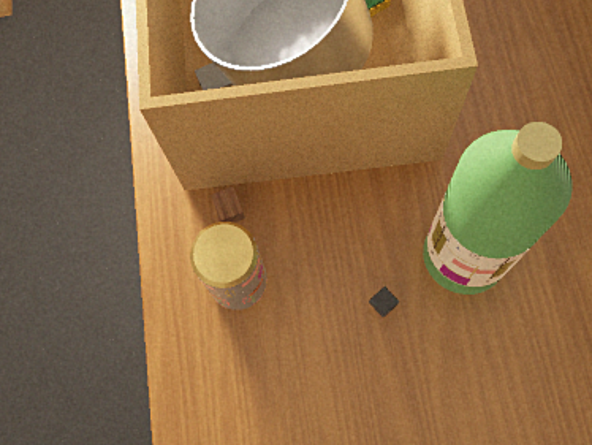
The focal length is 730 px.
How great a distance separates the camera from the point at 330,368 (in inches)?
31.18

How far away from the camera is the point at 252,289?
75.1cm

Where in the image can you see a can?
[228,265]

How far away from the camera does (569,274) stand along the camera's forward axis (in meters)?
0.811

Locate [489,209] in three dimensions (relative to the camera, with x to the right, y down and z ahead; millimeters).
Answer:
(148, -10, 579)

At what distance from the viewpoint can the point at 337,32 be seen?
26.99 inches

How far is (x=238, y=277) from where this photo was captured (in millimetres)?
699

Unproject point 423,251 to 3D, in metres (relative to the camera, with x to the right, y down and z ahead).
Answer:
(0.138, 0.030, 0.821)

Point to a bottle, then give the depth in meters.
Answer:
(497, 206), 0.573 meters

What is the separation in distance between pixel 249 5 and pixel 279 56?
7.8 cm

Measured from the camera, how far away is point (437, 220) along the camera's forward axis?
708 mm

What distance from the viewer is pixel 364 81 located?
2.124 feet

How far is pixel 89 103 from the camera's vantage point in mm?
1878

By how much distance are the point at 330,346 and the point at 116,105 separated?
126.4 cm

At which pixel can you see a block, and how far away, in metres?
(228, 205), 0.825 metres
